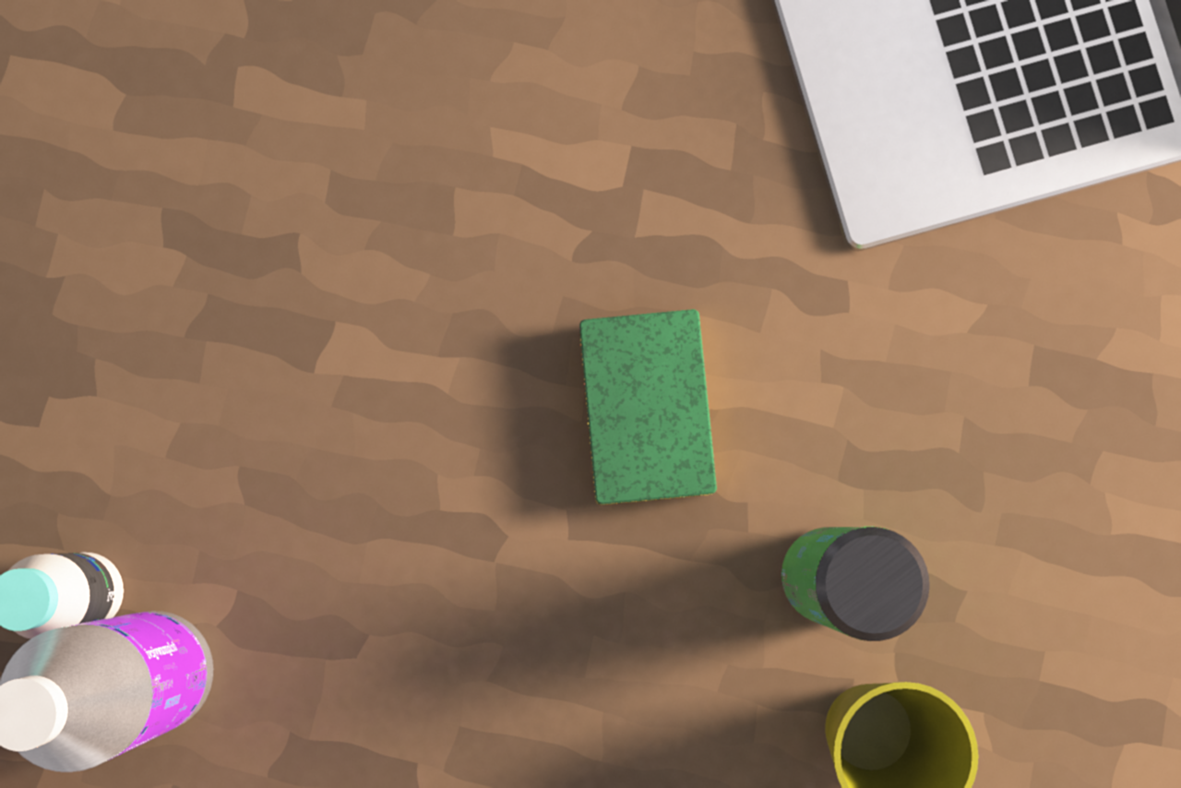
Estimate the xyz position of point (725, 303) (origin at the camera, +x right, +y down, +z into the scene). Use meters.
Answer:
(0.076, -0.051, 0.843)

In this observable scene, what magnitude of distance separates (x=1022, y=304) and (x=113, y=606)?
52.8 cm

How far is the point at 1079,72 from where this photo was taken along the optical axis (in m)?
0.841

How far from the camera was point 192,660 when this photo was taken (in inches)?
30.98

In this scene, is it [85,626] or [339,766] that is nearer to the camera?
[85,626]

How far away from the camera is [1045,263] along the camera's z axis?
84.5 centimetres

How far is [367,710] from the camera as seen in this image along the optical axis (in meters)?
0.823

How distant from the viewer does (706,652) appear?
0.826 m

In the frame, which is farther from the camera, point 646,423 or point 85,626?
point 646,423

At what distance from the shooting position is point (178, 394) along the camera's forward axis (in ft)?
2.752

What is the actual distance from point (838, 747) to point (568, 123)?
1.219ft

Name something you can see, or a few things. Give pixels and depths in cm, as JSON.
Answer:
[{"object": "sponge", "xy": [648, 407], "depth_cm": 81.0}, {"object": "can", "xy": [857, 580], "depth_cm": 69.6}]

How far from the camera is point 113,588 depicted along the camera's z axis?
0.813m

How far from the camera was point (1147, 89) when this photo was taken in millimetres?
841

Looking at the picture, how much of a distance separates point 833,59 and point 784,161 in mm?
62

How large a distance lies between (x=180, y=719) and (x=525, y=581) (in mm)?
195

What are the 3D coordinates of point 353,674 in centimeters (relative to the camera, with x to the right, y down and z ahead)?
(-13.0, 15.4, 82.5)

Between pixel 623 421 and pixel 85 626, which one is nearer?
pixel 85 626
